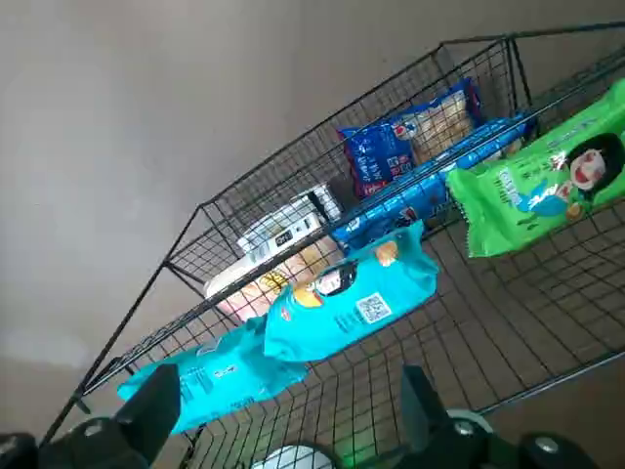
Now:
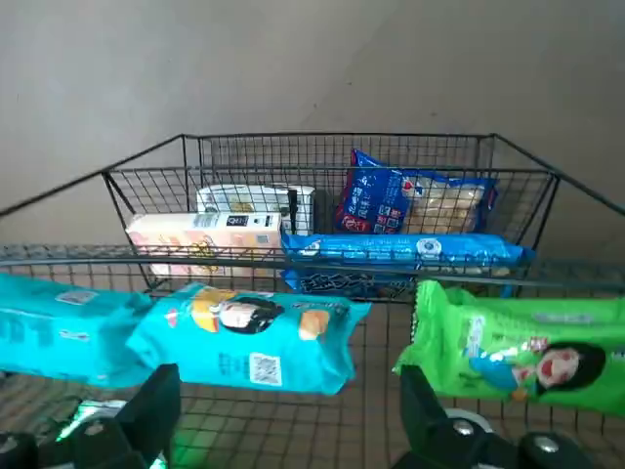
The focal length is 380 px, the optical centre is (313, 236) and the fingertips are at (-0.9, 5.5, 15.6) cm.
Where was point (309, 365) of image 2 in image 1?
[402, 282]
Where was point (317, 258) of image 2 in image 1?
[363, 229]
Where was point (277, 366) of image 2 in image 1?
[380, 299]
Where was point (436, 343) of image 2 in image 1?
[486, 213]
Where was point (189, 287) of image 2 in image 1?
[284, 289]
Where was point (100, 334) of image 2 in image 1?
[242, 359]
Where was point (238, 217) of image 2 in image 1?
[283, 235]
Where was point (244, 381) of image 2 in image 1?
[365, 327]
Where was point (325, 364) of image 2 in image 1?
[413, 272]
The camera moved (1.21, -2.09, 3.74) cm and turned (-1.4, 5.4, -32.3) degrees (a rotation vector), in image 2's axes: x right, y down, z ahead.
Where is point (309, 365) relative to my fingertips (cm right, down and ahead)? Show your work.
In image 1: (402, 282)
Lens distortion: small
Without the rotation = (402, 282) rotated by (1.4, -5.4, 32.3) degrees = (332, 302)
Disparity in y = 302 − 365 = -63 px
Pixels from centre = 302 − 236 = 66 px
Depth = (focal length × move down − pixels from centre × move ahead) ÷ disparity = (380 × (-2.09) − 66 × 3.74) ÷ (-63) = (-794.2 − 246.84) ÷ (-63) = -1041.04 ÷ (-63) = 16.5 cm
Right of the camera = (x − centre x) × depth ÷ focal length = (309 − 313) × 16.5 ÷ 380 = -0.2 cm
Down from the camera = (y − centre y) × depth ÷ focal length = (365 − 236) × 16.5 ÷ 380 = 5.6 cm
Offset = (right, down, depth) − fingertips = (-0.2, 5.6, 16.5) − (-0.9, 5.5, 15.6) = (0.7, 0.1, 0.9) cm
Between the fingers? maybe
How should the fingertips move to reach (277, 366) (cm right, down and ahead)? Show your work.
In image 1: (380, 299)
Lens distortion: small
Without the rotation = (380, 299) rotated by (1.4, -5.4, 32.3) degrees = (304, 305)
Disparity in y = 305 − 366 = -61 px
Pixels from centre = 305 − 236 = 69 px
Depth = (focal length × move down − pixels from centre × move ahead) ÷ disparity = (380 × (-2.09) − 69 × 3.74) ÷ (-61) = (-794.2 − 258.06) ÷ (-61) = -1052.26 ÷ (-61) = 17.3 cm
Right of the camera = (x − centre x) × depth ÷ focal length = (277 − 313) × 17.3 ÷ 380 = -1.6 cm
Down from the camera = (y − centre y) × depth ÷ focal length = (366 − 236) × 17.3 ÷ 380 = 5.9 cm
Offset = (right, down, depth) − fingertips = (-1.6, 5.9, 17.3) − (-0.9, 5.5, 15.6) = (-0.7, 0.4, 1.7) cm
Between the fingers? no
